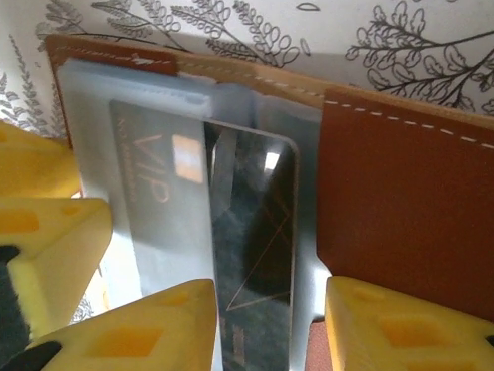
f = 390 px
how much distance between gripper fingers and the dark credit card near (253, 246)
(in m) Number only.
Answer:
0.013
